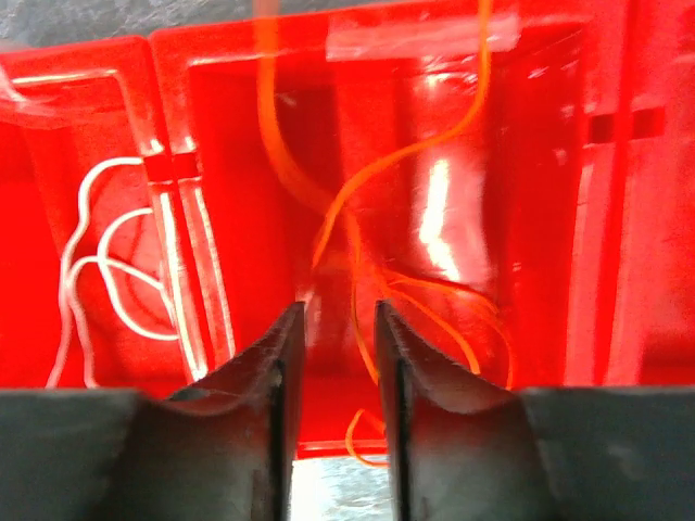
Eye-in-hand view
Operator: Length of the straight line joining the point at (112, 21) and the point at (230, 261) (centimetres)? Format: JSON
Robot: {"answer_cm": 13.1}
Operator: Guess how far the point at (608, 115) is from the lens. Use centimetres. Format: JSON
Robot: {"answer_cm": 10.6}
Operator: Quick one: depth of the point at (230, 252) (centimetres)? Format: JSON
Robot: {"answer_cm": 13.6}
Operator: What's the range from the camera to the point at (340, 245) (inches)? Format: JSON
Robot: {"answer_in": 7.9}
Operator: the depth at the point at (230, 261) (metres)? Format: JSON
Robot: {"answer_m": 0.136}
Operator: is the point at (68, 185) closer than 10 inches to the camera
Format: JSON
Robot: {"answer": true}
